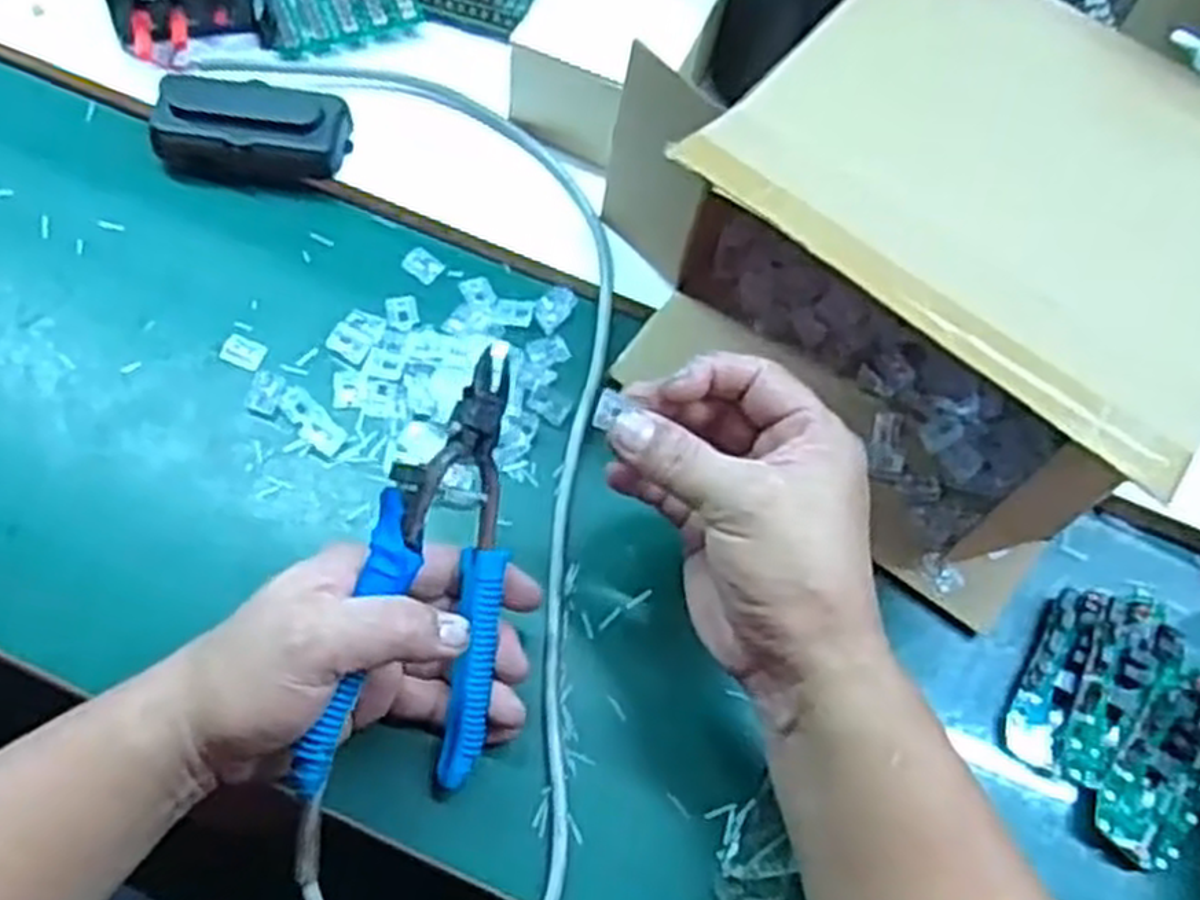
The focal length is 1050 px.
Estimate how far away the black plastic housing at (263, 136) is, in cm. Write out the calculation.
Opposite edges: (148, 122), (352, 144)
Real size ≈ 11.5 cm
Size in pixels = sqrt((352 - 148)^2 + (144 - 122)^2) = 205 px
Distance from the camera = focal length * real size / size in pixels = 1050 * 11.5 / 205 = 58.9 cm
